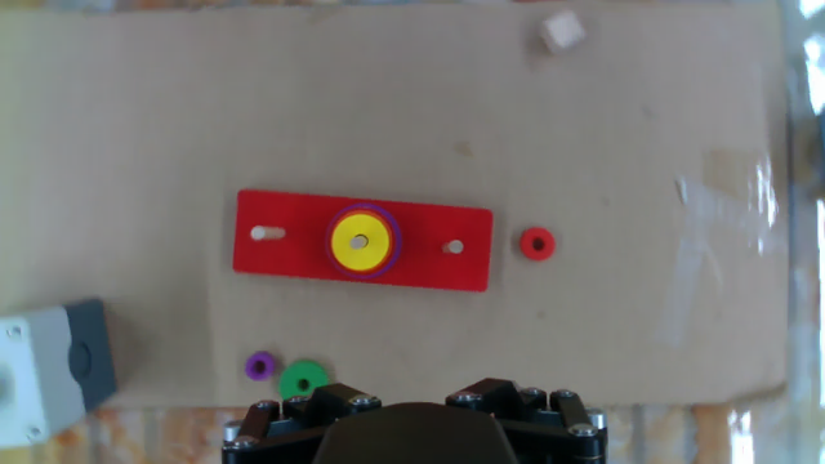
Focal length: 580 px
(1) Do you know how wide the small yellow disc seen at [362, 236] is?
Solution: 38 mm.
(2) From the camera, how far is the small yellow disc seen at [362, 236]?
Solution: 372 mm.
